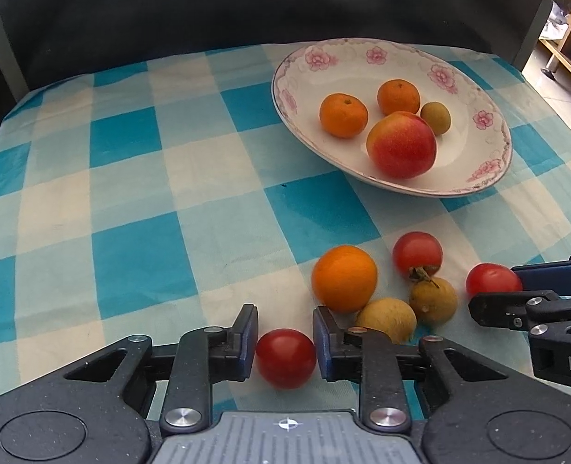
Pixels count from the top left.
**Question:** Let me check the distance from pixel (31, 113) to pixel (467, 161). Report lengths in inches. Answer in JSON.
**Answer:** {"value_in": 14.7}

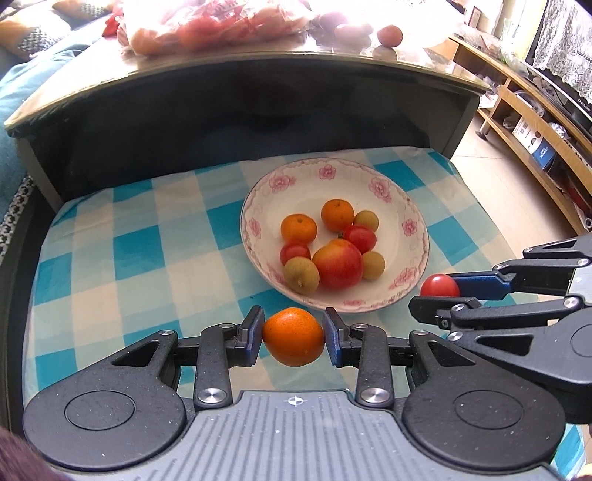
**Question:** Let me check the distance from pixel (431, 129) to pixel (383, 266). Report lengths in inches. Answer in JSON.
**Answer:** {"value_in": 10.6}

